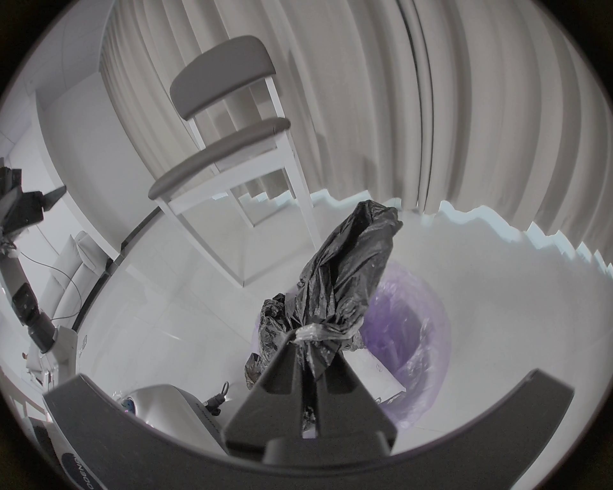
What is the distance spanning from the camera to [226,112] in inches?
27.41

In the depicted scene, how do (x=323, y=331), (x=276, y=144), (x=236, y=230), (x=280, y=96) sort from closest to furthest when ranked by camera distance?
(x=323, y=331) → (x=276, y=144) → (x=280, y=96) → (x=236, y=230)

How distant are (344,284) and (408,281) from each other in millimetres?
194

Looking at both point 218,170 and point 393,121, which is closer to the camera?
point 218,170

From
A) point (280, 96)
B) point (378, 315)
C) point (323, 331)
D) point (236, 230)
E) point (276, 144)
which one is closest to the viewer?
point (323, 331)

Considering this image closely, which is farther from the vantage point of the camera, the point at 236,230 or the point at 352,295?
the point at 236,230

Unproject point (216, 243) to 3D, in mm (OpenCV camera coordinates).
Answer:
(-511, -10, 876)

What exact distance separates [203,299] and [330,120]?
0.867 metres

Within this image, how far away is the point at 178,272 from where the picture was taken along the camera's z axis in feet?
2.640

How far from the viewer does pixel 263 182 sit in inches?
35.90

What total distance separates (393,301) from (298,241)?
0.513m

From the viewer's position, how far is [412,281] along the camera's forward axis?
209 millimetres

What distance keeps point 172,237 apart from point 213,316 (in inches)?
43.60

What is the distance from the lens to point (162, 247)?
113.3 centimetres

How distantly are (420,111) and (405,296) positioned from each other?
51.3 cm

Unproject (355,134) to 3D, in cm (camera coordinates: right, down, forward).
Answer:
(19.2, -42.6, 55.1)

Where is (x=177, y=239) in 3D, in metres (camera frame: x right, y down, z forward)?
(-1.029, -0.050, 1.128)

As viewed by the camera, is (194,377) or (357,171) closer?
(194,377)

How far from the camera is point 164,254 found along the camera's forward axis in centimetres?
103.4

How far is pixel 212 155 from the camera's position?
267 mm

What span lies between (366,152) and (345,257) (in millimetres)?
644

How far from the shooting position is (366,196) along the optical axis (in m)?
0.766

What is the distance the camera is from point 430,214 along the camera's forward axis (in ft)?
1.727
